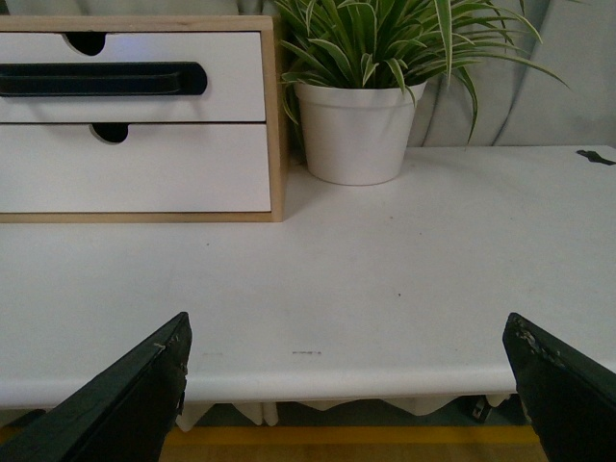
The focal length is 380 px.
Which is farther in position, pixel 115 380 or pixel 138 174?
pixel 138 174

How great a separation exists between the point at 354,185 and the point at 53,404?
41.3 cm

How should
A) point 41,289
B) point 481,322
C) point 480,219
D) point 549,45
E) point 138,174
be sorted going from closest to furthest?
point 481,322 < point 41,289 < point 138,174 < point 480,219 < point 549,45

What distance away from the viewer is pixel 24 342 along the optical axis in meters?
0.30

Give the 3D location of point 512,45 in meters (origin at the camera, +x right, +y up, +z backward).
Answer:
(0.272, 0.254, -0.506)

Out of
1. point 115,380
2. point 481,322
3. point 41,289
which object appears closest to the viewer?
point 115,380

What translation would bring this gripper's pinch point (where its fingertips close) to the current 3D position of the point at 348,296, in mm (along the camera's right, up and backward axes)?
(28, -32, -239)

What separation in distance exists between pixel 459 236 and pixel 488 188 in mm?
147

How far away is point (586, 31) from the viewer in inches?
21.70

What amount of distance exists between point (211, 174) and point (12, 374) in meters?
0.24

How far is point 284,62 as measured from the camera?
44.1cm

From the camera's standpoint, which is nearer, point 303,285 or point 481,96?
point 303,285

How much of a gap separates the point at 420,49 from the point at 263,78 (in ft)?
0.66

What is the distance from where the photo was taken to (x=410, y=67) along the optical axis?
480 millimetres

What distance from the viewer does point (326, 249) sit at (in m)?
0.40

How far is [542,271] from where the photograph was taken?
368 mm

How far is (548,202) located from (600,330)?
241 millimetres

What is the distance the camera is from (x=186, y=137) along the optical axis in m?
0.39

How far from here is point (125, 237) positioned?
42.4 centimetres

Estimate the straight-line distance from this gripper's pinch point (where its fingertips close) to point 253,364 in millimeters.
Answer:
194

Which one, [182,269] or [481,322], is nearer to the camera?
[481,322]

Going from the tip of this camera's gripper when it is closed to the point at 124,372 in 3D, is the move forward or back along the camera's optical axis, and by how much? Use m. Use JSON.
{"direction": "back", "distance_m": 0.025}

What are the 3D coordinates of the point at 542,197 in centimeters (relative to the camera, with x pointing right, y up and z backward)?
(31.1, 5.0, -50.5)

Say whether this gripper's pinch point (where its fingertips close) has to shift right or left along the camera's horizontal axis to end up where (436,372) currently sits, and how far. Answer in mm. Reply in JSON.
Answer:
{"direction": "right", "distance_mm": 82}

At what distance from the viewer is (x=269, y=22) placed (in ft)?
1.10

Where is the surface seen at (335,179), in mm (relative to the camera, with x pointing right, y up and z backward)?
(38, 79, -541)

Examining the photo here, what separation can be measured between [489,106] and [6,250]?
696mm
